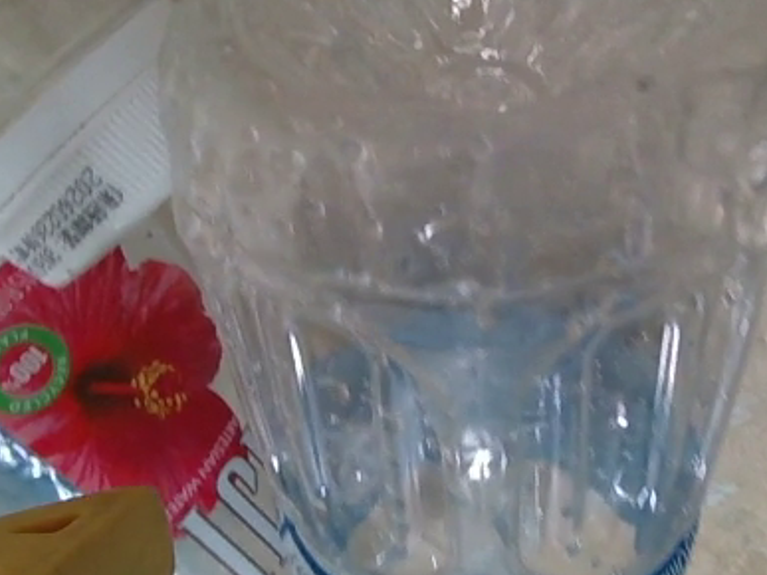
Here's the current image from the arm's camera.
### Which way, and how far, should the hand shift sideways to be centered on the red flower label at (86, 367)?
6.4 cm left.

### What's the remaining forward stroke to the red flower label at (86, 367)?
2.9 cm.

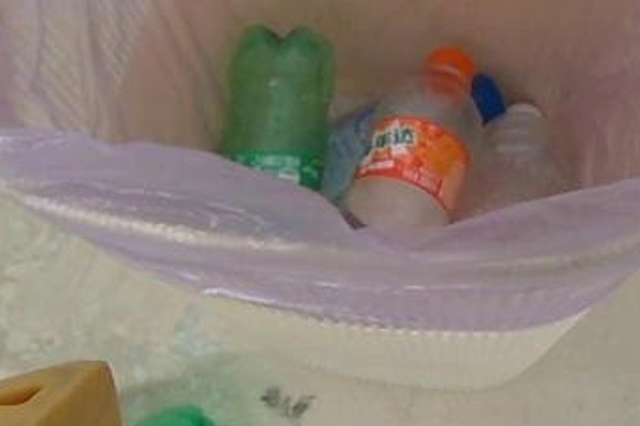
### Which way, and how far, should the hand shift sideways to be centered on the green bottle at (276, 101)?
6.1 cm left.

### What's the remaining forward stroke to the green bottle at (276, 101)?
29.7 cm.

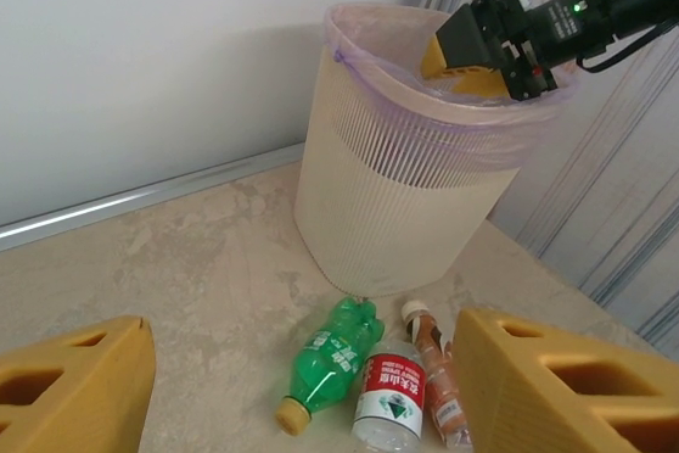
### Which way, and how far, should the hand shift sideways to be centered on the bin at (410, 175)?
11.2 cm right.

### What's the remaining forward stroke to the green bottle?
26.2 cm.

